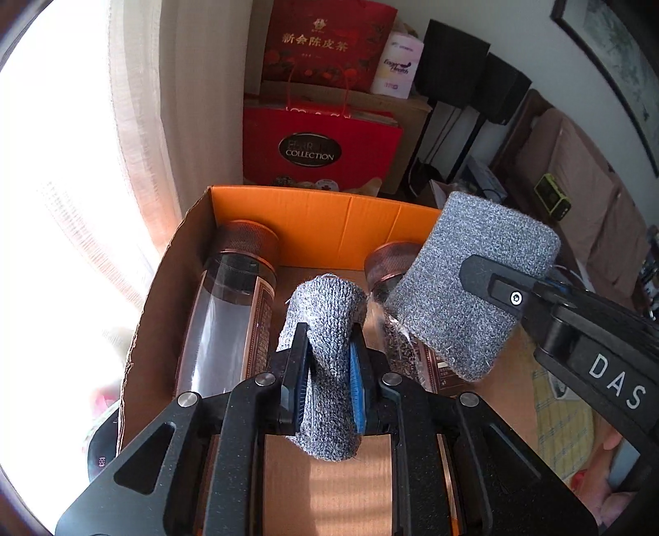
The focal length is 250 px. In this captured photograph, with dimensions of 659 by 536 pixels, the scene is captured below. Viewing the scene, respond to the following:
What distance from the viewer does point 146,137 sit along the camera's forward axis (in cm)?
12.1

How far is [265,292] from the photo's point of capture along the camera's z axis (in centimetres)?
18.2

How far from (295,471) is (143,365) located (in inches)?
5.41

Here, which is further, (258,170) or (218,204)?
(258,170)

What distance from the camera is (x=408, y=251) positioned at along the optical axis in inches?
8.33

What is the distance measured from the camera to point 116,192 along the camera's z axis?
0.444 ft

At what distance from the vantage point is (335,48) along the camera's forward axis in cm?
33.9

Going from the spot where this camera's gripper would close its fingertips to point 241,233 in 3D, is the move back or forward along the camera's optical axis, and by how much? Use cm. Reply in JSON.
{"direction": "forward", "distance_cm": 6.2}

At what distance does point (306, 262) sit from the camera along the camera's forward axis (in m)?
0.25

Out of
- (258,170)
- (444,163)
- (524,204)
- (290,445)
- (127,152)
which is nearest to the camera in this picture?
(127,152)

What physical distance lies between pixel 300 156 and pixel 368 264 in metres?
0.31

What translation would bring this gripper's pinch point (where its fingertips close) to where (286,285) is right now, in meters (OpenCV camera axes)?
(-0.040, -0.015, 0.115)

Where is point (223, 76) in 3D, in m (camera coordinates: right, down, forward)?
(-0.121, -0.220, 0.218)

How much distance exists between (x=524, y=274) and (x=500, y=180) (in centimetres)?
100.0

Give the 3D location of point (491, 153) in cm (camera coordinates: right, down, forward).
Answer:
(70.9, -47.9, 84.8)

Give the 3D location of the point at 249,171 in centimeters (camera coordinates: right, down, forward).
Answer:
(-15.6, -18.9, 47.0)

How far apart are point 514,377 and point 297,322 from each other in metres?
0.29

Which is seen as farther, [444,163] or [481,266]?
[444,163]

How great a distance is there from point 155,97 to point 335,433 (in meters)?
0.21

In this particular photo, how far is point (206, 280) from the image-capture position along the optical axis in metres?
0.17

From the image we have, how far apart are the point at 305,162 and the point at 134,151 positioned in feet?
1.23

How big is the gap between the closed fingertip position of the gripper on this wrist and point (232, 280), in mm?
83

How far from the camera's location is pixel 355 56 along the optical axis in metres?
0.35

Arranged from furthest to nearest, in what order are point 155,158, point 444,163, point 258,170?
point 444,163 > point 258,170 > point 155,158

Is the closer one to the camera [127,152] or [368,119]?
[127,152]

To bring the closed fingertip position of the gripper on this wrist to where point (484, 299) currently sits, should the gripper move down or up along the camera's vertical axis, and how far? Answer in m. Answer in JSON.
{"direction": "up", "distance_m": 0.019}

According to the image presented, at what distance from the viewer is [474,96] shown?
58.3 cm
